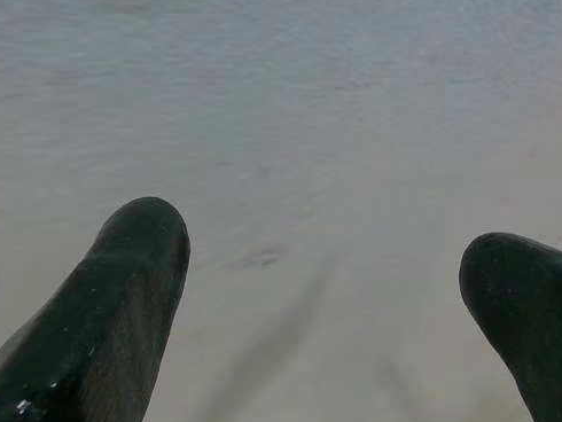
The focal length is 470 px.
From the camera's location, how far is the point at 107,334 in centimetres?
6.2

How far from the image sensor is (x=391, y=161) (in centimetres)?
25.5

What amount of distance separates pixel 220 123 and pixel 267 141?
25mm

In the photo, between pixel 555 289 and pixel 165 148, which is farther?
pixel 165 148

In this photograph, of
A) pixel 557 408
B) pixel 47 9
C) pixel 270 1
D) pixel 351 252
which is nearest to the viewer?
pixel 557 408

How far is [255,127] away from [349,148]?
2.12 inches

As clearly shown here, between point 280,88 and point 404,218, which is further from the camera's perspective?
point 404,218

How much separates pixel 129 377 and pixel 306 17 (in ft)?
0.531

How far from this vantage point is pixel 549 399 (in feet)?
0.242

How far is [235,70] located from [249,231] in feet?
0.294

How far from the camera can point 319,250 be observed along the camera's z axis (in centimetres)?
28.0

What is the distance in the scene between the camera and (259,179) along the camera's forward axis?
0.232 metres

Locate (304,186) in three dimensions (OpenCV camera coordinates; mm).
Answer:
(13, -13, 245)

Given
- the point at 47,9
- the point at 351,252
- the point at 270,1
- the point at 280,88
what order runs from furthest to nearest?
the point at 351,252 → the point at 280,88 → the point at 270,1 → the point at 47,9

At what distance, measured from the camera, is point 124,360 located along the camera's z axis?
2.68 inches

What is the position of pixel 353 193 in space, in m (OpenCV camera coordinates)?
(0.041, -0.010, 0.260)

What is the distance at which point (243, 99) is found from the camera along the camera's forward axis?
202 millimetres

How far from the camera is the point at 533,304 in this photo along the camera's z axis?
0.078 meters

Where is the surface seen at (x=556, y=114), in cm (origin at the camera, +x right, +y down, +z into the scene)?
(16.7, -5.9, 27.4)

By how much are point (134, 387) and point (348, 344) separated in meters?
0.302

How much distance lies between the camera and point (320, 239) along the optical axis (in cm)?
27.4

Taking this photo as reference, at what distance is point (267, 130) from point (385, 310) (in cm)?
18.9

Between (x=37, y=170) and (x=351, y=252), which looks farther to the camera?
(x=351, y=252)
